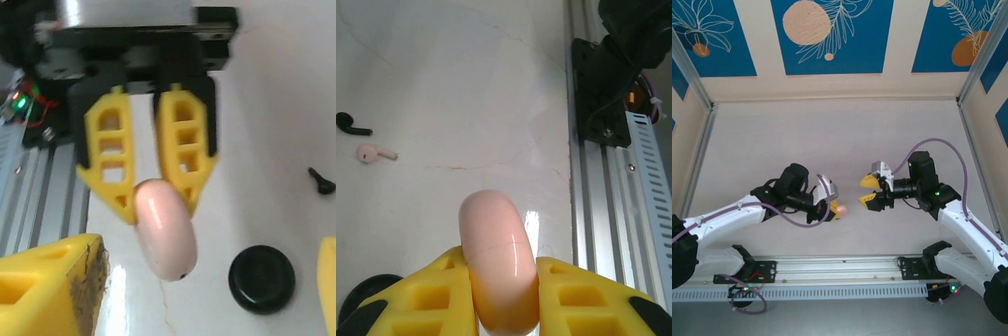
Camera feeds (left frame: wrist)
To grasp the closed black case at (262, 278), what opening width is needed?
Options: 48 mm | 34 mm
48 mm
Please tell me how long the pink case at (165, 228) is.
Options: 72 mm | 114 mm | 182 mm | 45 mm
45 mm
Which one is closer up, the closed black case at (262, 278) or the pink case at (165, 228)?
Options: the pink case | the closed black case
the pink case
